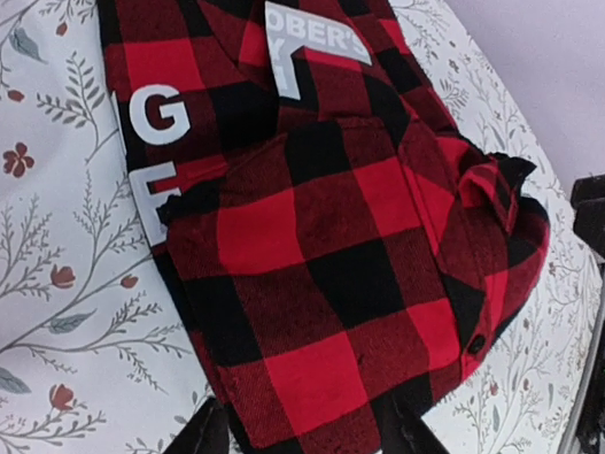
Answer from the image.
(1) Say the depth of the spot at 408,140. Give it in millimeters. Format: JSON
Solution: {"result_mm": 198}
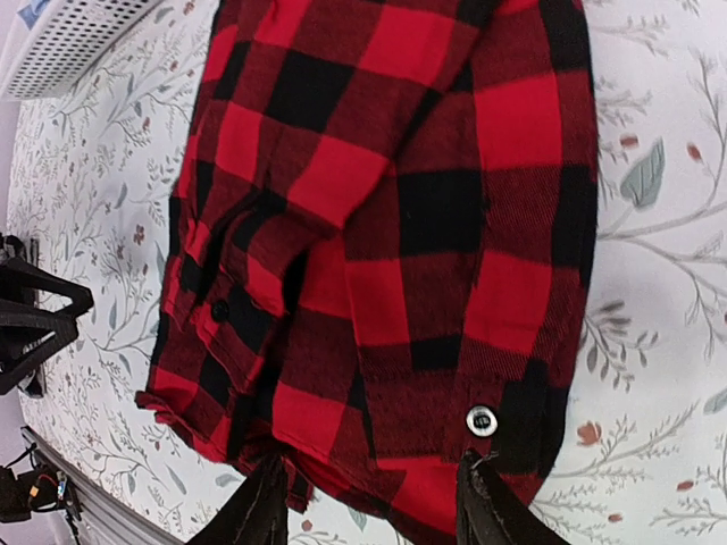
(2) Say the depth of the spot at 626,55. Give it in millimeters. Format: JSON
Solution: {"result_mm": 126}
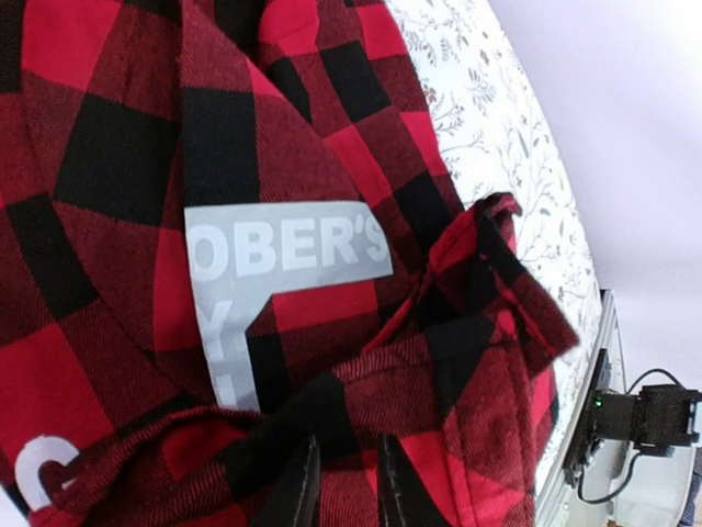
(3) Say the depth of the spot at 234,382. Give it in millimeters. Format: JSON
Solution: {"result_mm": 99}
